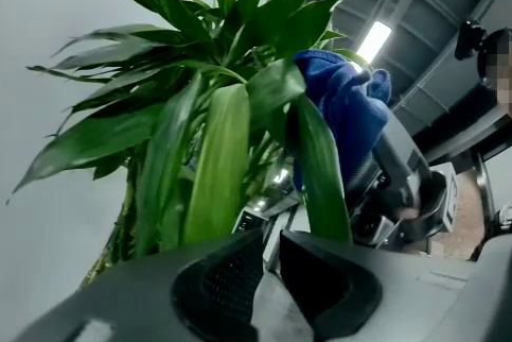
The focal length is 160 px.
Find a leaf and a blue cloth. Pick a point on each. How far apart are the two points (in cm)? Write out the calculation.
Leaf: at (222, 166), depth ≈ 10.9 cm
Blue cloth: at (351, 100), depth ≈ 9.4 cm
Difference across the image ≈ 9.6 cm
Depth difference = 10.9 − 9.4 = 1.5 cm
Total distance = √(difference across the image² + depth difference²) = √(9.6² + 1.5²) = 9.7 cm
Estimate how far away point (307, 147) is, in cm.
10.6
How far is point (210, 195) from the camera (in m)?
0.10
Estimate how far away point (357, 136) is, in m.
0.10
